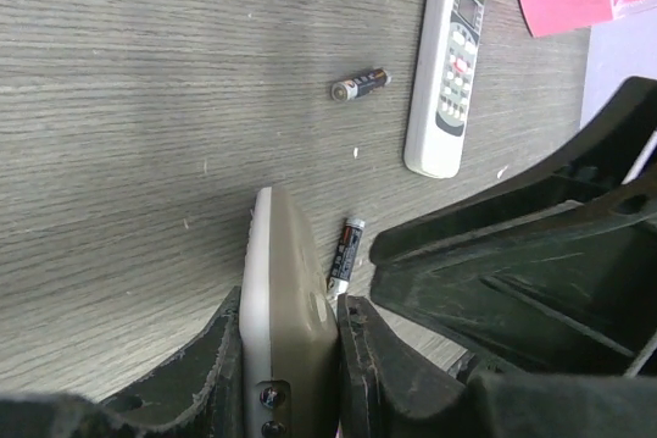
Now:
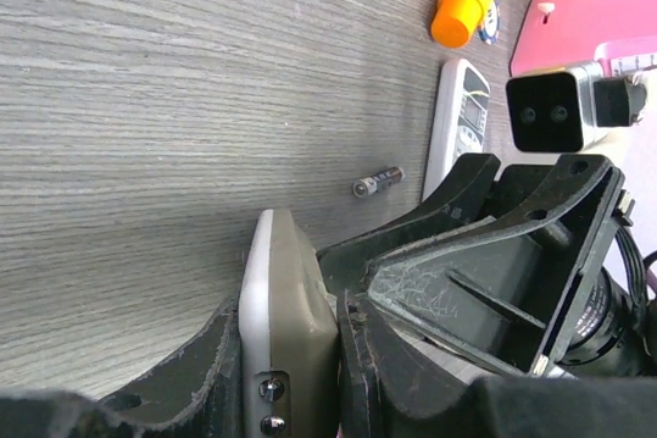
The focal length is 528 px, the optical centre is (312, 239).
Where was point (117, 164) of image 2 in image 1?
[41, 57]
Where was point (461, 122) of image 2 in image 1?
[454, 19]
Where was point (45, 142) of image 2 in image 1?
out of view
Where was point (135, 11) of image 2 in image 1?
out of view
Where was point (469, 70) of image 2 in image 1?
out of view
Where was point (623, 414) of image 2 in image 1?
on the gripper
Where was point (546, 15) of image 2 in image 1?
out of view
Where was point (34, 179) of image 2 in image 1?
out of view
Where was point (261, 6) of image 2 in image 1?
out of view
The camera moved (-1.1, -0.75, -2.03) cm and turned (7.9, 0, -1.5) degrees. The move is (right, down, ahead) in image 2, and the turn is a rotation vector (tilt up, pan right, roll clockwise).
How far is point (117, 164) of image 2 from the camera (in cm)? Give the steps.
Match in image 1: (41, 57)
Lens distortion: small
With the camera's turn undone = (41, 57) rotated by (-7.9, 0, 1.5) degrees = (55, 129)
Parallax in x = 55 − 117 = -62 px
Pixels from centre = 55 − 312 = -257 px
Depth = (focal length × move right − pixels from centre × move ahead) ÷ parallax = (528 × (-1.1) − (-257) × (-2.03)) ÷ (-62) = (-580.8 − 521.71) ÷ (-62) = -1102.51 ÷ (-62) = 17.8 cm
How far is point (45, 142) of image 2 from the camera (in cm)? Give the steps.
Match in image 1: out of view, so can't triangulate
Depth ≈ 15.6 cm
